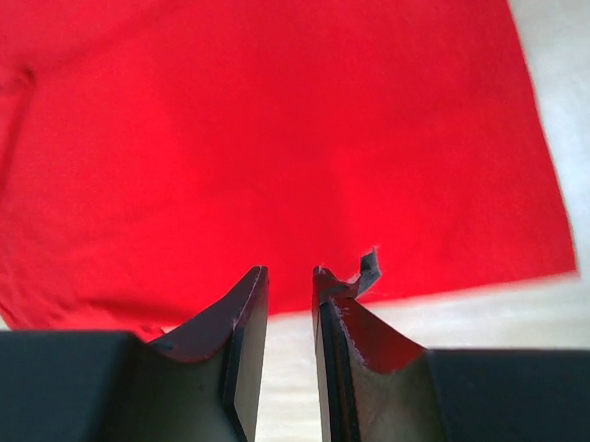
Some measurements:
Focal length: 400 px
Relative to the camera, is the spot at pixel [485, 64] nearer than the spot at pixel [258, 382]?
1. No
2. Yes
1.
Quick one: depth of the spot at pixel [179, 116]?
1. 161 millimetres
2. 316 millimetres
2.
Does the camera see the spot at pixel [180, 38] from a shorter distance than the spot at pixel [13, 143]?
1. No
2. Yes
2.
